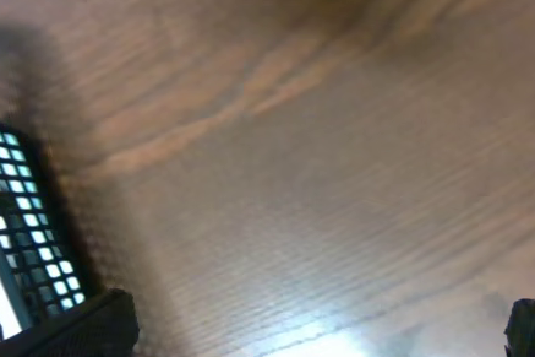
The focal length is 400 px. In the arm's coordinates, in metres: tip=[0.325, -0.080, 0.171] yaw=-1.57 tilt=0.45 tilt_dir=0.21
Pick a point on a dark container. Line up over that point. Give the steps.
Dark container: pixel (4, 206)
Where the gripper would land: (345, 232)
Error right in the image ≈ -0.207 m
Error up in the image ≈ 0.019 m
Image right, in the arm's axes = (cos(yaw), sin(yaw)) = (cos(-1.57), sin(-1.57)) = (0.001, -1.000)
Image up, in the arm's axes = (-sin(yaw), cos(yaw)) = (1.000, 0.001)
Move = error right · image right + error up · image up = -0.207 · (0.001, -1.000) + 0.019 · (1.000, 0.001) = (0.019, 0.207) m
Goal = tip + move = (0.325, -0.080) + (0.019, 0.207) = (0.344, 0.127) m
Distance to move = √(0.019² + 0.207²) = 0.208 m
Already lined up (within 0.02 m)? 0.208 ≥ 0.02, so no
